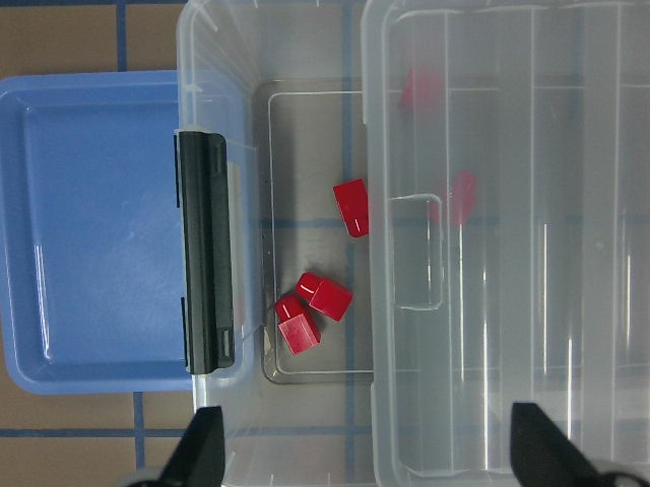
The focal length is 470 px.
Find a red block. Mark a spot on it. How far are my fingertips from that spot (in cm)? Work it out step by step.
Where the fingertips would meet: at (364, 414), depth ~ 16.0 cm
Red block: at (328, 298), depth ~ 48.3 cm
Forward = object depth - fingertip depth = 48.3 - 16.0 = 32.3 cm
Right of the fingertips ~ -1.2 cm
Down from the fingertips ~ -0.3 cm
Total distance = sqrt(forward**2 + right**2 + down**2) = sqrt(32.3**2 + (-1.2)**2 + (-0.3)**2) = 32.3 cm
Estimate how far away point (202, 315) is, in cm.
34.3
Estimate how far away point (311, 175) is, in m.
0.51
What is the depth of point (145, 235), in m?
0.52
